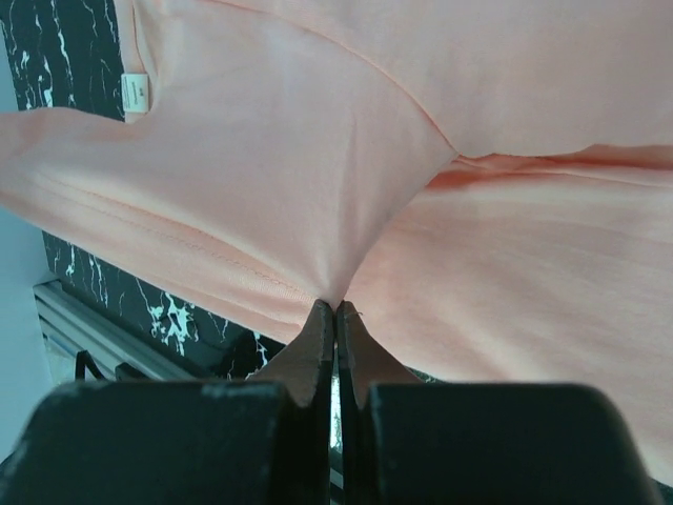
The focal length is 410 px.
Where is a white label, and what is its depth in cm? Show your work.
Location: (134, 83)
Edge pixels: (135, 74), (135, 112)
Size in the image = 112 - 74 = 38 px
Actual size: about 2.5 cm
Distance from the camera = focal length * actual size / size in the image = 410 * 2.5 / 38 = 27.0 cm
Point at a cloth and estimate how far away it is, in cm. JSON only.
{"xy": [452, 165], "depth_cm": 17.0}
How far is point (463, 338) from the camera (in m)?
0.197
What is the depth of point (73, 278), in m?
0.448
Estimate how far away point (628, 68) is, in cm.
13.0
